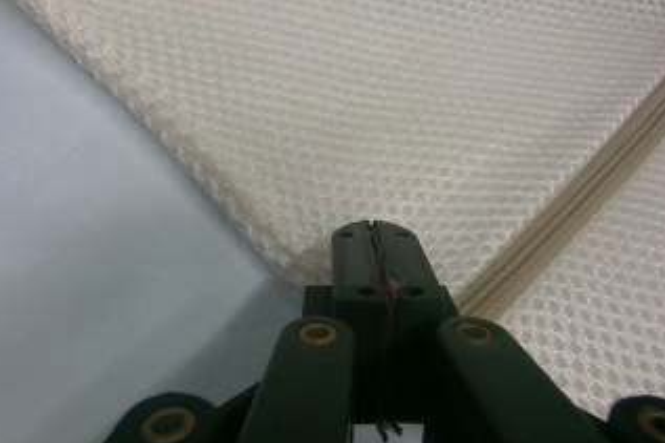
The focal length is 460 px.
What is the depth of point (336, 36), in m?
0.14
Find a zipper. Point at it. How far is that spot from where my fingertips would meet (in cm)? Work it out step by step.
Where the fingertips would meet: pixel (366, 278), depth ≈ 11.4 cm
Zipper: pixel (491, 292), depth ≈ 10.2 cm
Ahead = object depth - fingertip depth = 10.2 - 11.4 = -1.2 cm
Right of the fingertips ≈ 2.7 cm
Down from the fingertips ≈ 0.3 cm
Total distance = sqrt(ahead^2 + right^2 + down^2) = sqrt((-1.2)^2 + 2.7^2 + 0.3^2) = 3.0 cm
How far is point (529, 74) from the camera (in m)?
0.14
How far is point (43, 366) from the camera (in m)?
0.10
